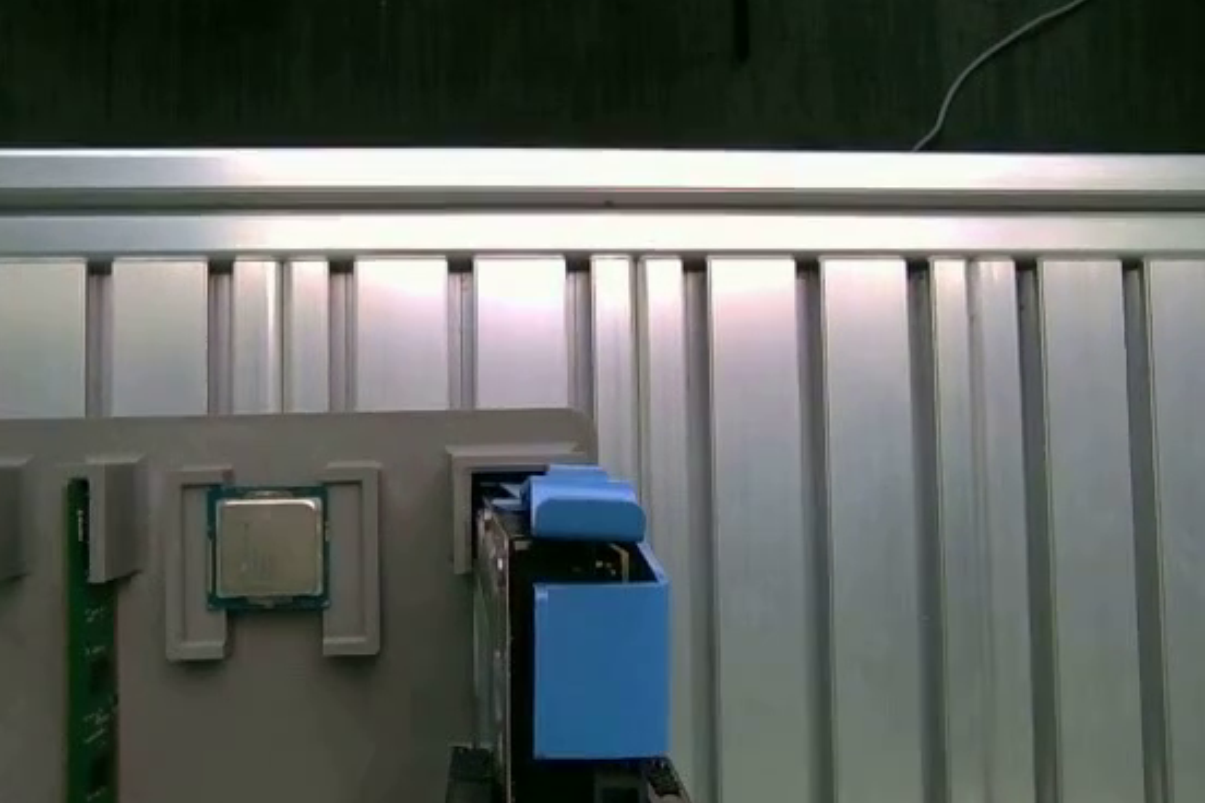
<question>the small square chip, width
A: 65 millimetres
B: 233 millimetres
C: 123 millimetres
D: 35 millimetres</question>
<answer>D: 35 millimetres</answer>
